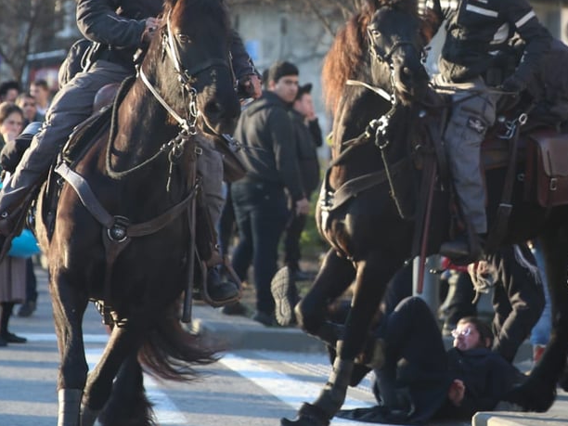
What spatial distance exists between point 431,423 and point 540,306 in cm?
324

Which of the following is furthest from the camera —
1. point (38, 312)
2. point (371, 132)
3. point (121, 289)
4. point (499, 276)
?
point (38, 312)

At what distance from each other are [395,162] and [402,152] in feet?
0.35

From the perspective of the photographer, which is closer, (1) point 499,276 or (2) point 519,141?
(2) point 519,141

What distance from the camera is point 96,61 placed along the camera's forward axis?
1643cm

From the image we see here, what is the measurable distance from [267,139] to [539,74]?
376 inches

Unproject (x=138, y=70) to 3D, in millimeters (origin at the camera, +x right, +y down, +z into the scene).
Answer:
(-694, -684, 15065)

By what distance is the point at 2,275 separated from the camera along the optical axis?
83.7 ft

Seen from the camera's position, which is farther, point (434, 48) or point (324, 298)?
point (434, 48)

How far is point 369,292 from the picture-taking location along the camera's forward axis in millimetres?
18077

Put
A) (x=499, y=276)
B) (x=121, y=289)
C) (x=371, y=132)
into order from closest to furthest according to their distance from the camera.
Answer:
(x=121, y=289), (x=371, y=132), (x=499, y=276)

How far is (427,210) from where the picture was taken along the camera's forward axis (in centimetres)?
1822

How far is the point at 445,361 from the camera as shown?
19.3m

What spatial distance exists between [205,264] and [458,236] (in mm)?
3212

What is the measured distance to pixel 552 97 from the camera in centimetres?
1953

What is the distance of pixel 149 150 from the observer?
48.9 ft

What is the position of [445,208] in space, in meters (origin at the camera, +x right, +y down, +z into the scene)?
(0.96, -0.03, 18.54)

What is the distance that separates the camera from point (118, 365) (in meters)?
15.4

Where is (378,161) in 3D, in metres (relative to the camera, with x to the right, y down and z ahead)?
(0.54, -0.30, 18.18)

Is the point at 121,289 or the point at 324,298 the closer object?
the point at 121,289

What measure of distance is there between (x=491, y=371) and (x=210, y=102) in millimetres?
6456

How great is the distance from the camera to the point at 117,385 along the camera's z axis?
16406 mm

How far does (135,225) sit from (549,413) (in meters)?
5.14
